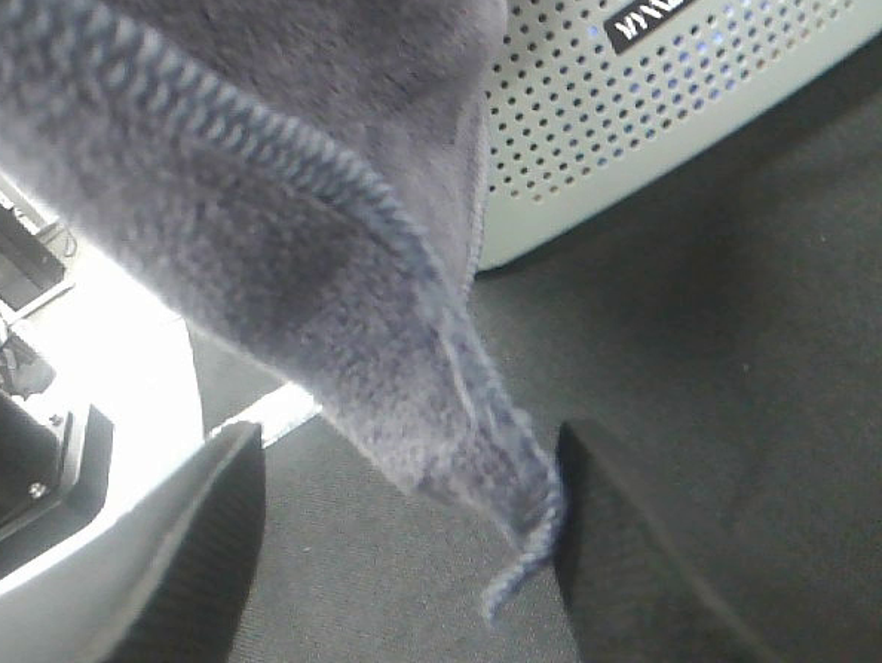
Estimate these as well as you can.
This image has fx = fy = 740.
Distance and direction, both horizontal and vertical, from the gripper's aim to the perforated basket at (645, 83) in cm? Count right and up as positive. [13.6, 2.7]
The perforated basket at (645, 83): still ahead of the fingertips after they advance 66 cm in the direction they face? no
